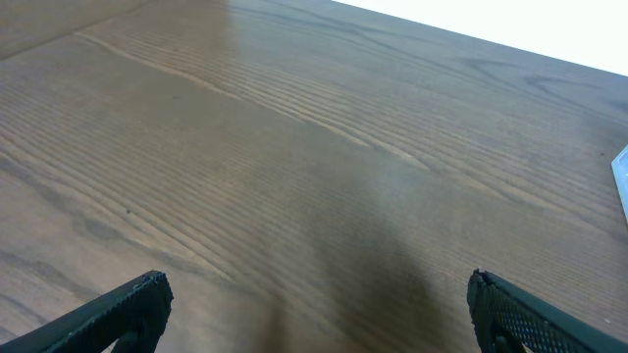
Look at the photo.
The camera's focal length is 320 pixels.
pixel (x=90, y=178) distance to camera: 27.7 cm.
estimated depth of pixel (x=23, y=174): 27.6 cm.
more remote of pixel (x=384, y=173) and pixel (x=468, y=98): Pixel (x=468, y=98).
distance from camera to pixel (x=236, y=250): 24.1 cm.
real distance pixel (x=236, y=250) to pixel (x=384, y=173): 15.2 cm.
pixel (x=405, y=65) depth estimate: 44.6 cm.
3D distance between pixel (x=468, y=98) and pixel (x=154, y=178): 37.0 cm.
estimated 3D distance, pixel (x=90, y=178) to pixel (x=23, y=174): 5.9 cm.
